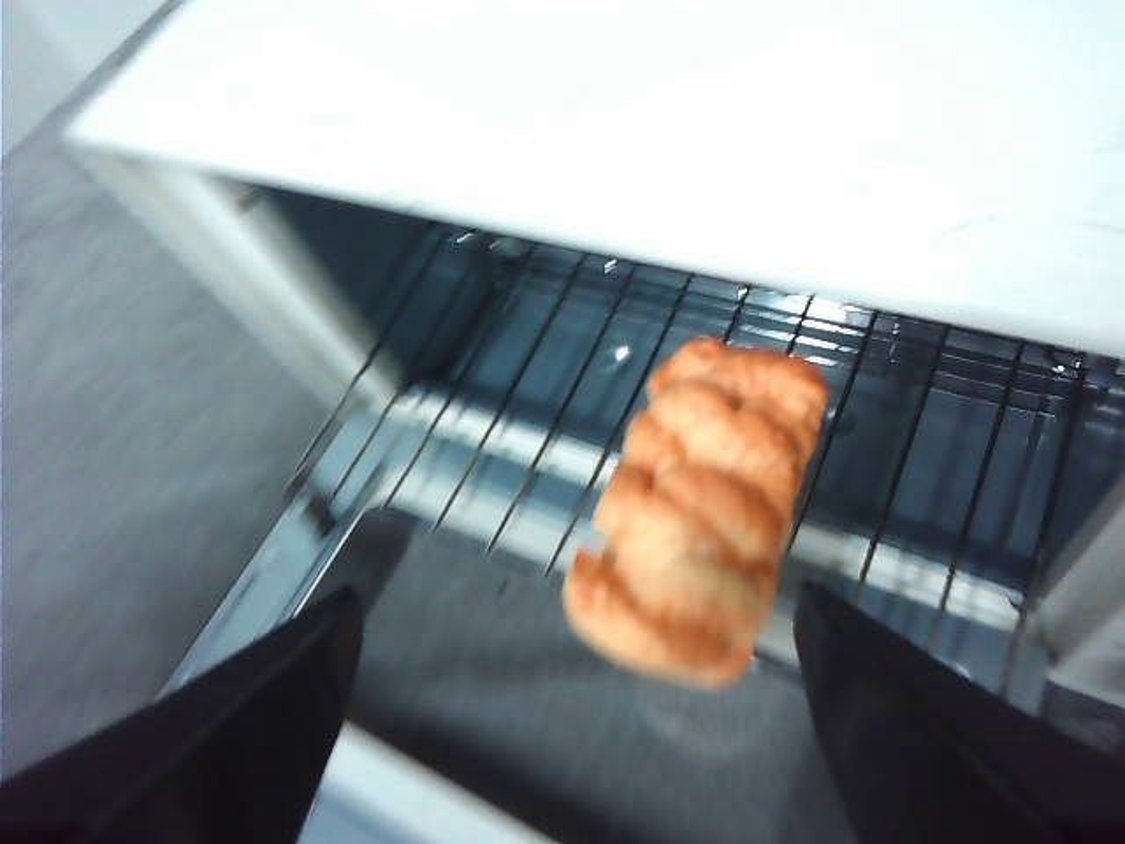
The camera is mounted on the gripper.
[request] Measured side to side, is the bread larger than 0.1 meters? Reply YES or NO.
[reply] NO.
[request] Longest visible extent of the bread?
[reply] 0.098 meters.
